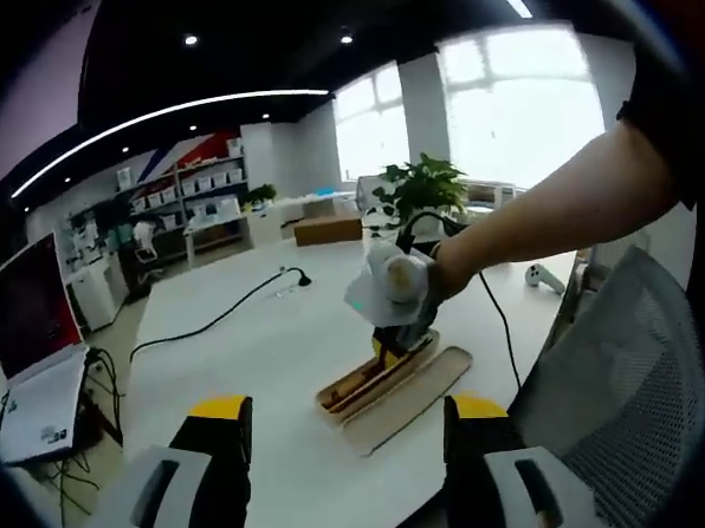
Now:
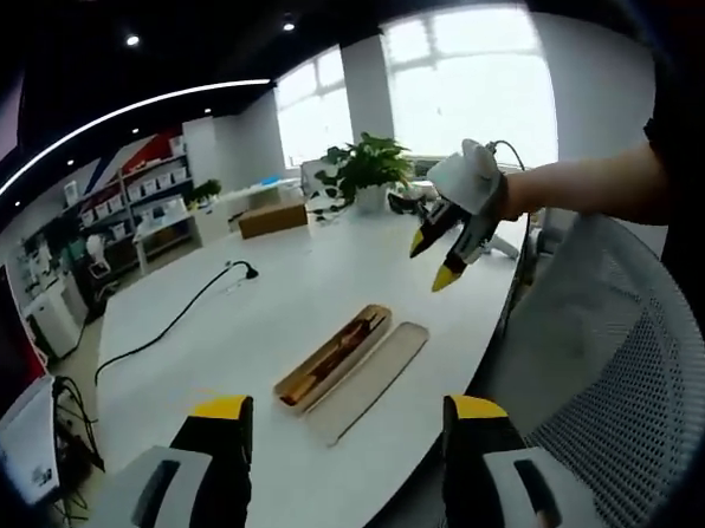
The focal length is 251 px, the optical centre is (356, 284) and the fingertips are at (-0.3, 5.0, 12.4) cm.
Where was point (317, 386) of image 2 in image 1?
[358, 399]
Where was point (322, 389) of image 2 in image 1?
[363, 402]
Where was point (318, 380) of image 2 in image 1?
[361, 393]
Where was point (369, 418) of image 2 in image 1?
[406, 434]
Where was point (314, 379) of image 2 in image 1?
[357, 391]
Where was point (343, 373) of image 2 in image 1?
[386, 389]
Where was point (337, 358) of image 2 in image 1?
[382, 374]
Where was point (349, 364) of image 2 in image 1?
[393, 381]
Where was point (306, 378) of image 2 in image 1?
[350, 389]
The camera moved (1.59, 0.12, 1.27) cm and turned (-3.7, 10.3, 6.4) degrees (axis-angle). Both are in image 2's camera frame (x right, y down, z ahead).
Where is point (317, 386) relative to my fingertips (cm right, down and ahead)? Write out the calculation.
In image 1: (358, 399)
Lens distortion: too large to triangulate
Estimated depth ≈ 32.2 cm
Right of the camera ≈ -5.3 cm
Down from the camera ≈ 14.1 cm
From the fingertips = (right, down, depth) - fingertips = (-5.3, 14.1, 32.2) - (-0.3, 5.0, 12.4) = (-5.0, 9.1, 19.8) cm
Between the fingers? no
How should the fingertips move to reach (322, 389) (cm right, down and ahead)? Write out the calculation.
In image 1: (363, 402)
Lens distortion: small
Corrected for the turn = (363, 402) rotated by (3.7, -10.3, -6.4) degrees = (330, 384)
Disparity in x = 330 - 322 = 8 px, too small to triangulate
Estimated depth ≈ 32.3 cm
Right of the camera ≈ -4.6 cm
Down from the camera ≈ 14.5 cm
From the fingertips = (right, down, depth) - fingertips = (-4.6, 14.5, 32.3) - (-0.3, 5.0, 12.4) = (-4.3, 9.5, 19.9) cm
Between the fingers? no
